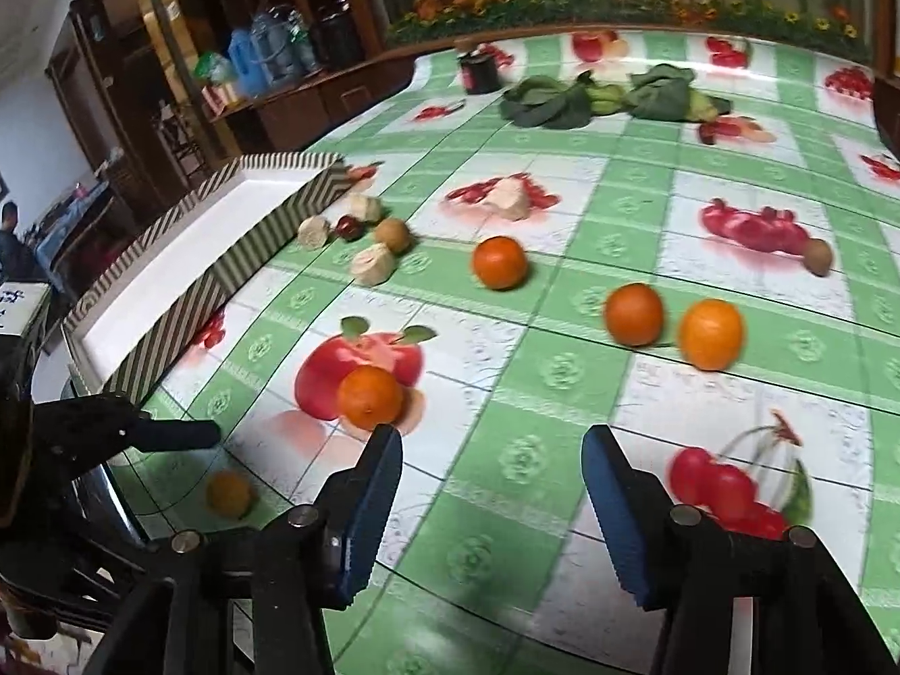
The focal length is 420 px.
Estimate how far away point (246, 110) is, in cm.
171.2
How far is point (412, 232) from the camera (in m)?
0.317
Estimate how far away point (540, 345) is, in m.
0.217
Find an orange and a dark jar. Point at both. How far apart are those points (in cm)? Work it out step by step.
Orange: pixel (370, 397), depth ≈ 18.8 cm
Dark jar: pixel (480, 70), depth ≈ 52.5 cm
Difference in the image plane ≈ 41.5 cm
Depth difference = 52.5 - 18.8 = 33.7 cm
Straight-line distance = √(difference in the image plane² + depth difference²) = √(41.5² + 33.7²) = 53.5 cm
